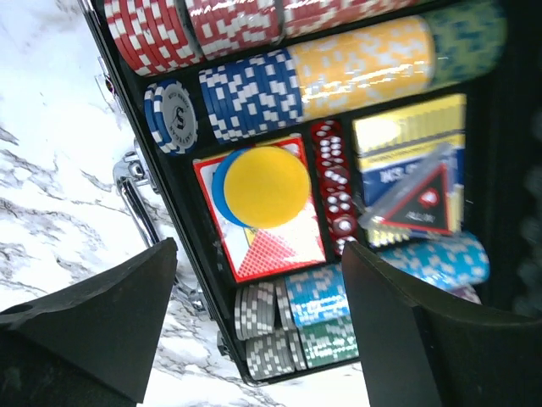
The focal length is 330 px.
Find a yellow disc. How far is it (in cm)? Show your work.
Location: (268, 181)
Edge pixels: (224, 187), (309, 187)
Apparent size = 309 - 224 = 85 px
Actual size ≈ 4.9 cm
Distance from the camera = focal length * actual size / apparent size = 330 * 4.9 / 85 = 19.0 cm
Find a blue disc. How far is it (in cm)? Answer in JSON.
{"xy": [217, 186], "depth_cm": 19.6}
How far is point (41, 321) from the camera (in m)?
0.063
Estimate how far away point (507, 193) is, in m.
0.206
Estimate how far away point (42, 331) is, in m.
0.063
